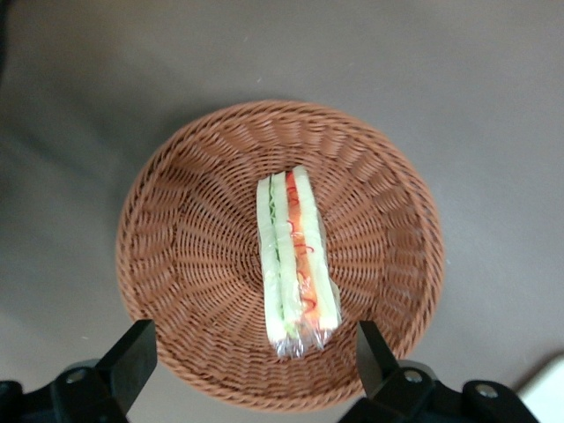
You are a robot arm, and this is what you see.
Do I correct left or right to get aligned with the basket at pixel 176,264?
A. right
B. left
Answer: B. left
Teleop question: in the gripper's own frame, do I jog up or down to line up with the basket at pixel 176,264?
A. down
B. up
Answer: A. down
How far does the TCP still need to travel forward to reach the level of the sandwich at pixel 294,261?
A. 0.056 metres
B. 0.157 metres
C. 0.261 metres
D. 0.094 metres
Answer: D. 0.094 metres
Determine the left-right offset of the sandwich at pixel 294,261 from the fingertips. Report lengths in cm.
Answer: 2.0 centimetres to the right
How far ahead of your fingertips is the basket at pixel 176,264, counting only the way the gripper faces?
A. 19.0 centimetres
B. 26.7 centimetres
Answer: A. 19.0 centimetres
